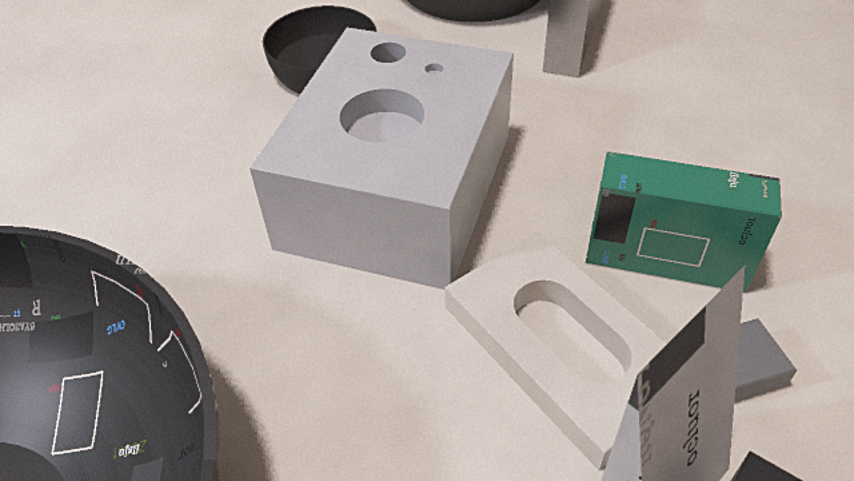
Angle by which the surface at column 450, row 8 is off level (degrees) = 69
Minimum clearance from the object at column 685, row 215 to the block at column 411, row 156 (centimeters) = 5.8
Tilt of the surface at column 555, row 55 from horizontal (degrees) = 90
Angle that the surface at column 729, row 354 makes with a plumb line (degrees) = 14
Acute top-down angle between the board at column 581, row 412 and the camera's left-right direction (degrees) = 54
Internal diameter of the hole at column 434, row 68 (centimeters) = 1.0
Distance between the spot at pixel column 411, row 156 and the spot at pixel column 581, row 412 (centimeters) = 13.4
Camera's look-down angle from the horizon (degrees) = 48
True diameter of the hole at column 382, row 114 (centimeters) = 4.1
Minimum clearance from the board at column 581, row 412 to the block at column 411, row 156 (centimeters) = 0.6
